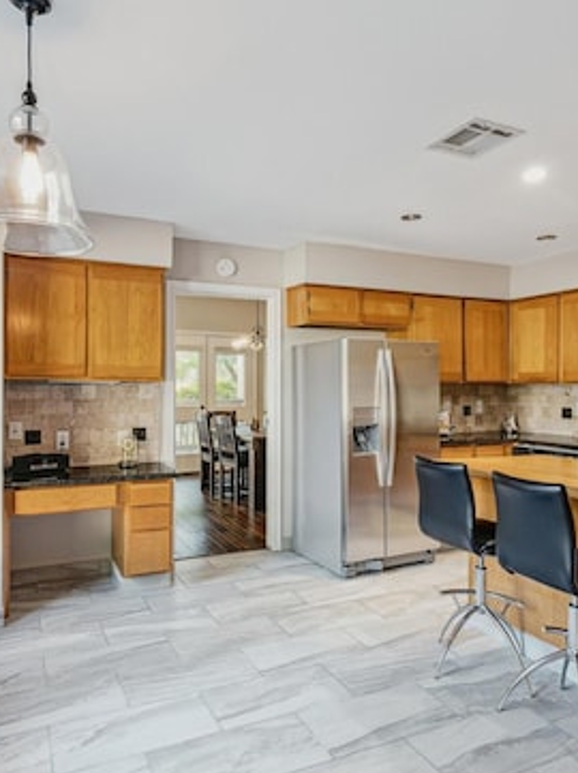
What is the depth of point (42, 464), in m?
3.854
